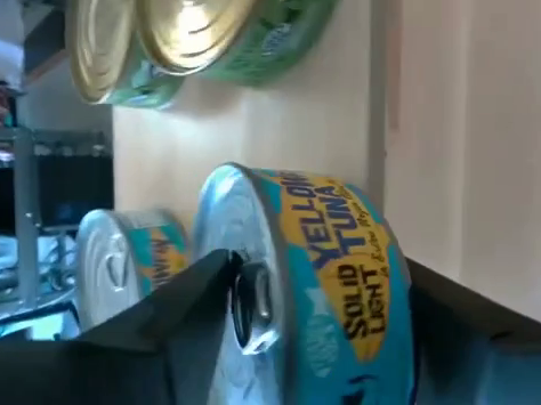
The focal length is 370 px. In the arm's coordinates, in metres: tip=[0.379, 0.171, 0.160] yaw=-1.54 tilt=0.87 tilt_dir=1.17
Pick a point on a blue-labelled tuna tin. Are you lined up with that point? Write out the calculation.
Blue-labelled tuna tin: at (299, 268)
Spot straight below the gripper: (492, 229)
Error right in the image ≈ 0.024 m (measured in the arm's xy plane; from this camera angle, the point appears left of the landing spot)
Error up in the image ≈ 0.006 m (measured in the arm's xy plane; from this camera angle, the point appears below the landing spot)
Image right, in the arm's axes = (cos(yaw), sin(yaw)) = (cos(-1.54), sin(-1.54)) = (0.031, -1.000)
Image up, in the arm's axes = (-sin(yaw), cos(yaw)) = (1.000, 0.031)
Move = error right × image right + error up × image up = 0.024 × (0.031, -1.000) + 0.006 × (1.000, 0.031) = (0.007, -0.024) m
Target = tip + move = (0.379, 0.171) + (0.007, -0.024) = (0.386, 0.147) m
Length of the move = √(0.007² + (-0.024)²) = 0.025 m
Lined up (within 0.02 m)? 0.025 ≥ 0.02, so no
